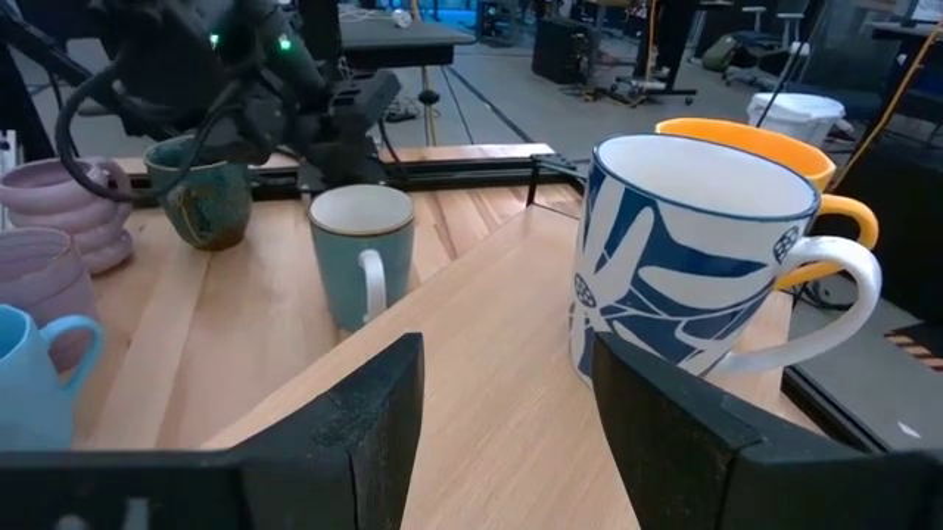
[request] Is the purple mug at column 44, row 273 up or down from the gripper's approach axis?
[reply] Move down.
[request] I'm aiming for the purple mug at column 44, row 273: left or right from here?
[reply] Left, judging by the image.
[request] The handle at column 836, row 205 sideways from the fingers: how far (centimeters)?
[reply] I'd say 17.3 cm right.
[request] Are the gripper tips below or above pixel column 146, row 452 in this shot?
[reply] The gripper tips appear above pixel column 146, row 452 in the shot.
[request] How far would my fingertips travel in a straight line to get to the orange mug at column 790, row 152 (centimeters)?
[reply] Something like 24.6 cm.
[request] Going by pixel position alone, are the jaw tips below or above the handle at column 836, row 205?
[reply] The jaw tips appear below the handle at column 836, row 205 in the photo.
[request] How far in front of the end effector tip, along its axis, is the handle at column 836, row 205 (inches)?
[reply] 5.3 in or so.
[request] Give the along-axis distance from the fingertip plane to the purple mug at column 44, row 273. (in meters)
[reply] Around 0.231 m to go.
